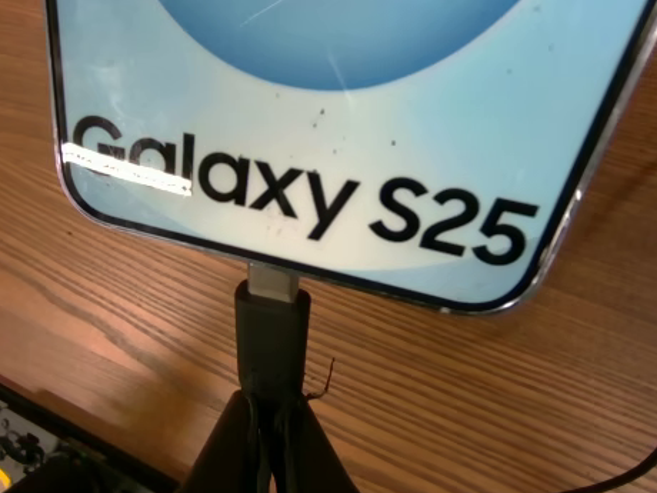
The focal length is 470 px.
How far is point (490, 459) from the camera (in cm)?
32.3
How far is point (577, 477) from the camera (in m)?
0.306
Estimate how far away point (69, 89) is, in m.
0.066
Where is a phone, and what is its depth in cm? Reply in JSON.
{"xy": [349, 133], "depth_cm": 5.9}
